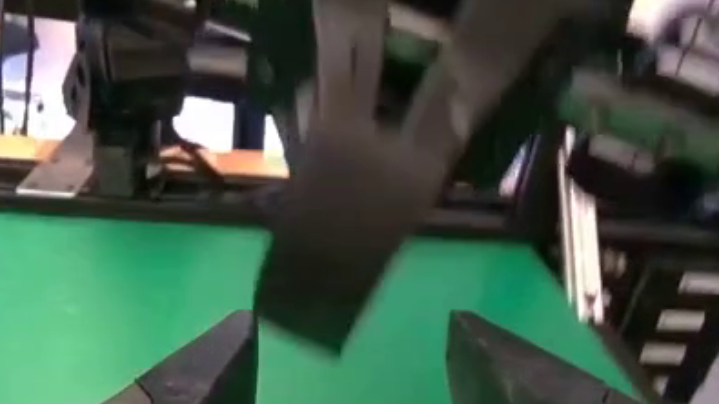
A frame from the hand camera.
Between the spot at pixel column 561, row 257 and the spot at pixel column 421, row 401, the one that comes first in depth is the spot at pixel column 421, row 401.
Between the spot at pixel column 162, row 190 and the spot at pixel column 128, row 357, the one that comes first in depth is the spot at pixel column 128, row 357.
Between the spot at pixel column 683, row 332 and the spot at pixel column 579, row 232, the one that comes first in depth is the spot at pixel column 579, row 232.
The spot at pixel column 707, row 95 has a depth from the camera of 6.8 inches.
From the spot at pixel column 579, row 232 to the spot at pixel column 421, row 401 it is 8.4 inches.
